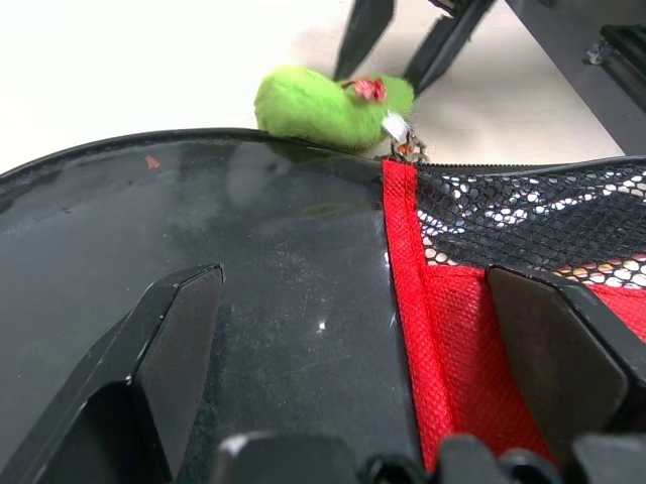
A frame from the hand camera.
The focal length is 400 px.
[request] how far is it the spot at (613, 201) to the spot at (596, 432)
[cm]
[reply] Estimated: 9.1 centimetres.
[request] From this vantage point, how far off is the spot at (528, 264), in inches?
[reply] Looks like 4.5 inches.
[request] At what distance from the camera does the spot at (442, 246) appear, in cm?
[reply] About 11.9 centimetres from the camera.
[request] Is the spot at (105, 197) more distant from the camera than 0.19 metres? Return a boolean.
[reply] false
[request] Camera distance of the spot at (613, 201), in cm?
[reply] It's 12.7 centimetres away.
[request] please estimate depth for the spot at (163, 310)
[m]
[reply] Close to 0.071 metres.
